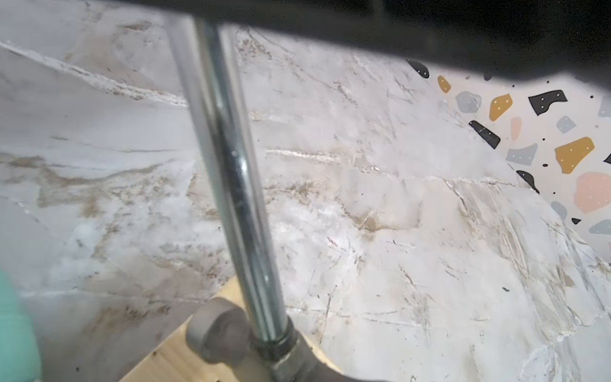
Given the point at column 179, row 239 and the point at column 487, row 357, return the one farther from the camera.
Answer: the point at column 487, row 357
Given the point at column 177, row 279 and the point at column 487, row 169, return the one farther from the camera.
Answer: the point at column 487, row 169
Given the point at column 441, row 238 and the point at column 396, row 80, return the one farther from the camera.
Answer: the point at column 396, row 80
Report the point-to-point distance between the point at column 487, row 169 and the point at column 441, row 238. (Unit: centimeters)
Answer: ~15.5 centimetres
